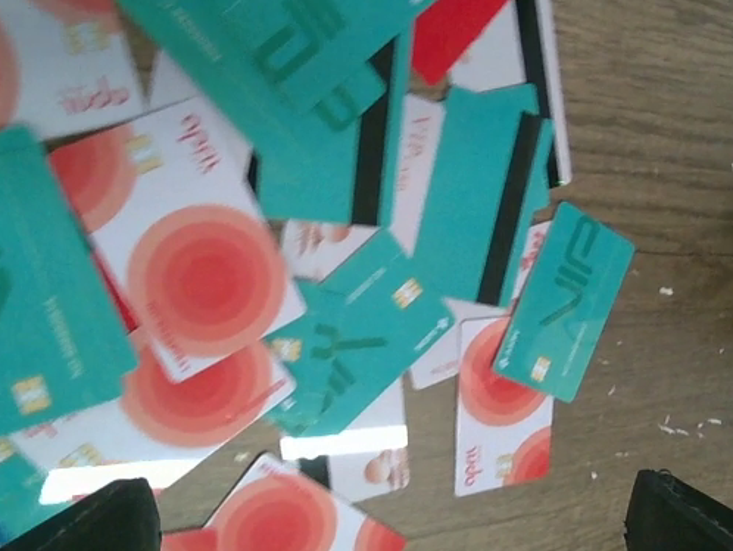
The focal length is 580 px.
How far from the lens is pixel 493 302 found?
0.258 meters

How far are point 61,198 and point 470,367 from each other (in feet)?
0.571

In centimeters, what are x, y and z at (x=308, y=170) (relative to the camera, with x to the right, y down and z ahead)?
(-2.2, -3.9, 21.9)

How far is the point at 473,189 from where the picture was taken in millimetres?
246

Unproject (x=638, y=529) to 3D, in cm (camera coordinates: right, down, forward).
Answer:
(4.3, 4.0, 8.8)

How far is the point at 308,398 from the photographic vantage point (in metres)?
0.231

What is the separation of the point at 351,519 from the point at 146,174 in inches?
6.43

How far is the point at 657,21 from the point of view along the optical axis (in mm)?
271

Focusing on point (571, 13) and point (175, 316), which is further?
point (571, 13)

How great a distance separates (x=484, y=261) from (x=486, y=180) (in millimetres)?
35

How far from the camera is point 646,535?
0.084 metres

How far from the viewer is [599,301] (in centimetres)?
28.0

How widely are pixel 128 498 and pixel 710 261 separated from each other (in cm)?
31.7

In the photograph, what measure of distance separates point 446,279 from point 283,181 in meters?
0.080

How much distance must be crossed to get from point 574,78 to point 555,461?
186 millimetres

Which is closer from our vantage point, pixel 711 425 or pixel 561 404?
pixel 561 404

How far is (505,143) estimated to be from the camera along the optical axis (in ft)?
0.814

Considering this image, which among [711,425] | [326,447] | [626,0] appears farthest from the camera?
[711,425]

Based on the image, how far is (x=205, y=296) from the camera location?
8.16 inches

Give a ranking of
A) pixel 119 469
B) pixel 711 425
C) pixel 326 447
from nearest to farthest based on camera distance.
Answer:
pixel 119 469 < pixel 326 447 < pixel 711 425

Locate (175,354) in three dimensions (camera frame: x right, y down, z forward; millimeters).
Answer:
(-67, 28, 204)

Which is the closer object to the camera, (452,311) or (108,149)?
(108,149)

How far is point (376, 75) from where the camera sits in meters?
0.223
